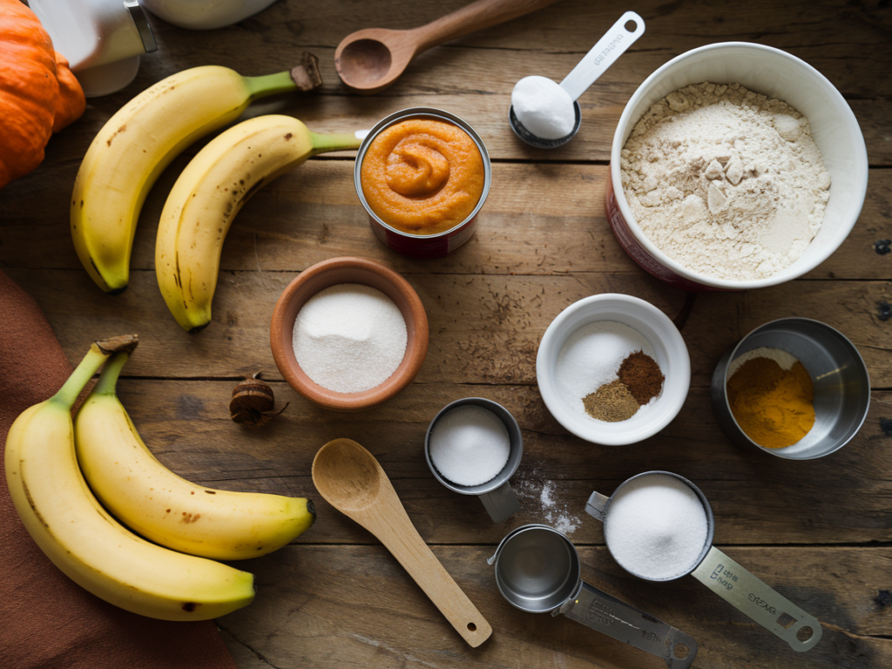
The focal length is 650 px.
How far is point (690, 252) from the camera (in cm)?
42.3
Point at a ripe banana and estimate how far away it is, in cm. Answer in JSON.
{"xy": [149, 156], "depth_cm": 44.1}
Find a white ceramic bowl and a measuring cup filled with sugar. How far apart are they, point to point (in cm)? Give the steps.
White ceramic bowl: at (772, 84), depth ≈ 43.9 cm
Measuring cup filled with sugar: at (685, 546), depth ≈ 42.9 cm
Difference across the image ≈ 31.5 cm
Depth difference = 43.9 − 42.9 = 1.0 cm
Total distance = √(difference across the image² + depth difference²) = √(31.5² + 1.0²) = 31.5 cm
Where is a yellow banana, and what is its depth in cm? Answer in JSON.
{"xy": [174, 493], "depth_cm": 41.6}
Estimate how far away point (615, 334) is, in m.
0.448
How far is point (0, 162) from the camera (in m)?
0.392
